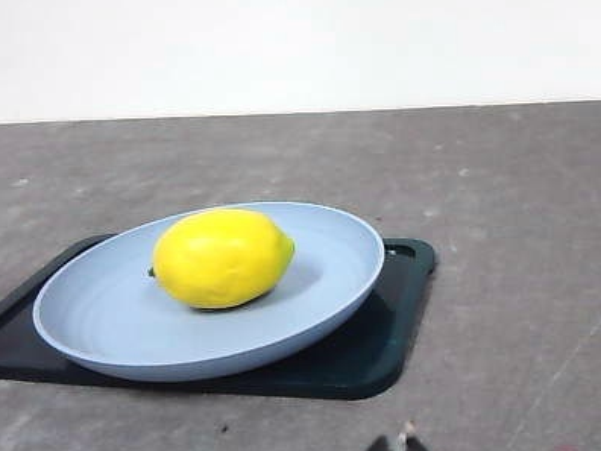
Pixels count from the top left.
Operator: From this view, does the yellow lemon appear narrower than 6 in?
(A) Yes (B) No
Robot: A
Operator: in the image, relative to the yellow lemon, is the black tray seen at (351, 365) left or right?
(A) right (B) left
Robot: A
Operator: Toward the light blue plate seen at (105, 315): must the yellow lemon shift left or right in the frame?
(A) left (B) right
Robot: A
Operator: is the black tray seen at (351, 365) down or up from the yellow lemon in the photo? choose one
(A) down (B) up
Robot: A
